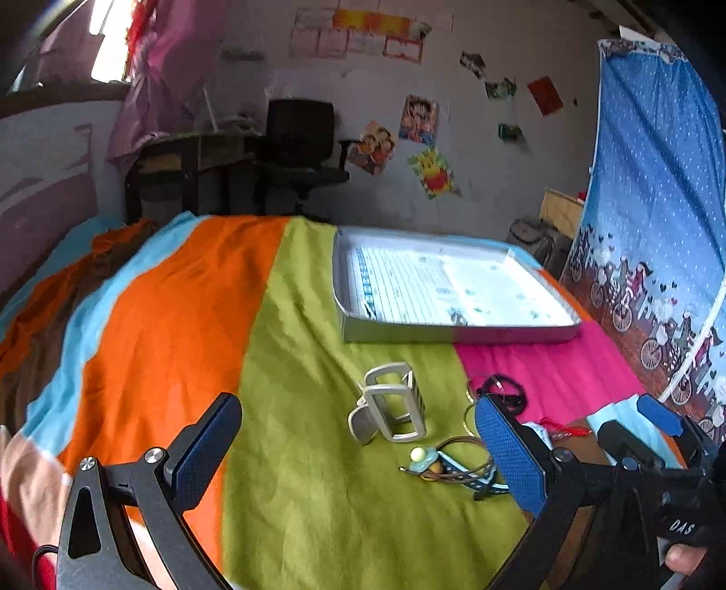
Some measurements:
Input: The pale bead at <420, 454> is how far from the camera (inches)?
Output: 7.2in.
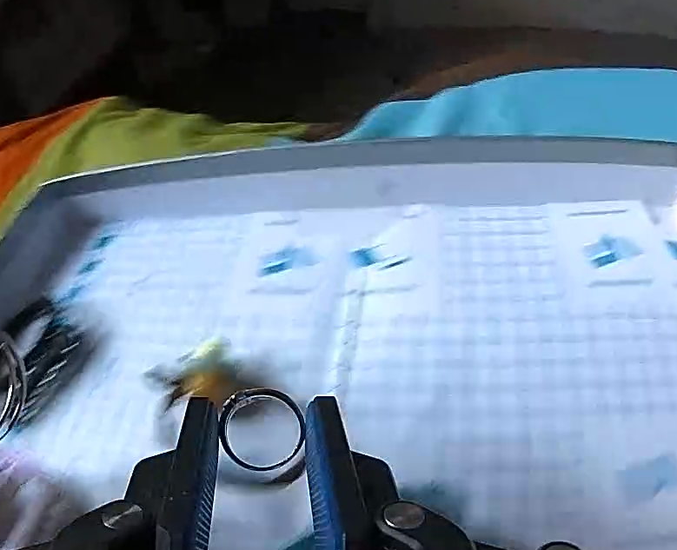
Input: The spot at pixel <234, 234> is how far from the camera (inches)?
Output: 10.2in.
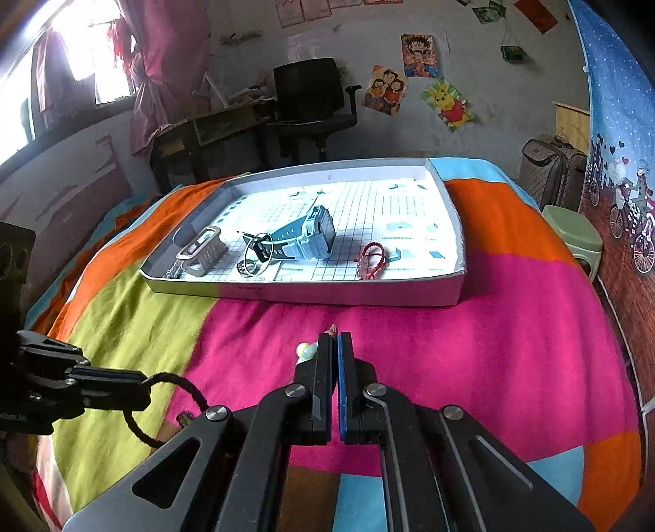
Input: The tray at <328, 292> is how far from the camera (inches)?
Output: 7.4in.
